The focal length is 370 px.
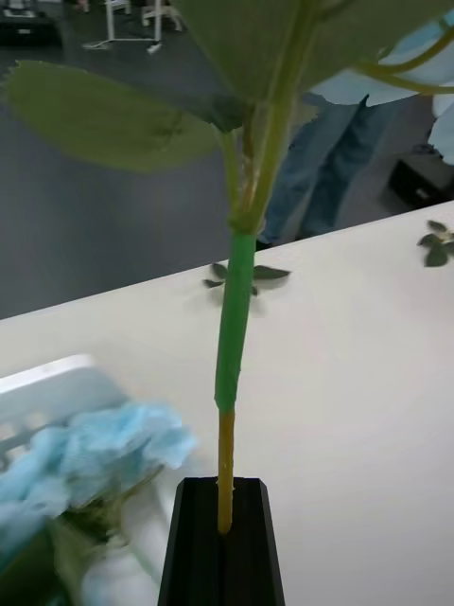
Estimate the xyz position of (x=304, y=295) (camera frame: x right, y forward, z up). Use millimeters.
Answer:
(122, 571, 11)

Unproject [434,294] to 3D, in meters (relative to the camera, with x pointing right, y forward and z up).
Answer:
(0.349, 0.614, 0.015)

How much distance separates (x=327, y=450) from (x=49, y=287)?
4.552 ft

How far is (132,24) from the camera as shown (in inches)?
156.58

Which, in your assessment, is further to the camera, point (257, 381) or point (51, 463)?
point (257, 381)

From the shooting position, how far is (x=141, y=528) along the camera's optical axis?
1.100 ft

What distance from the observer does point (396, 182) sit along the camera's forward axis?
2417 millimetres

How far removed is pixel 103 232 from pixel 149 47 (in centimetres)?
295.9

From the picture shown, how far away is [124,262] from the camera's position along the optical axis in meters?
1.651

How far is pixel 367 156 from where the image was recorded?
1374mm

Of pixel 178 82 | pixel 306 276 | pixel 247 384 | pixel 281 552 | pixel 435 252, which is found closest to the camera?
pixel 281 552

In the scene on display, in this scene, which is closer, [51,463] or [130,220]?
[51,463]

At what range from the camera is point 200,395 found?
43.6cm

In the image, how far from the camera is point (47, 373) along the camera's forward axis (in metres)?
0.301

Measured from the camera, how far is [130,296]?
1.717ft

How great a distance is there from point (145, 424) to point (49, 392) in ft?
0.277

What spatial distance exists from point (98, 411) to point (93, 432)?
21mm

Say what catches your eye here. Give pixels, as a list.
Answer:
- green stem (235, 323)
